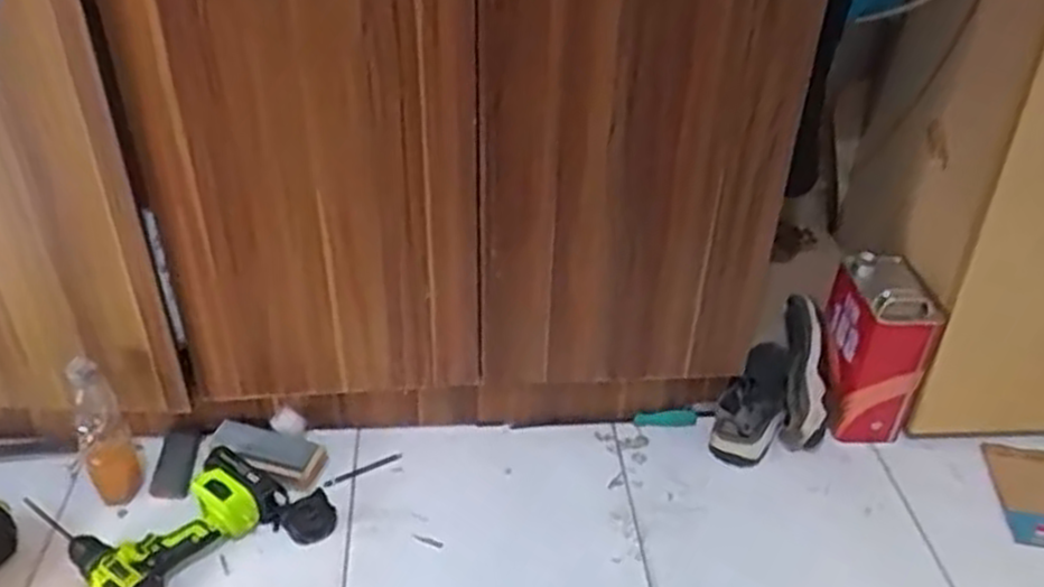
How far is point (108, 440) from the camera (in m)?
1.126
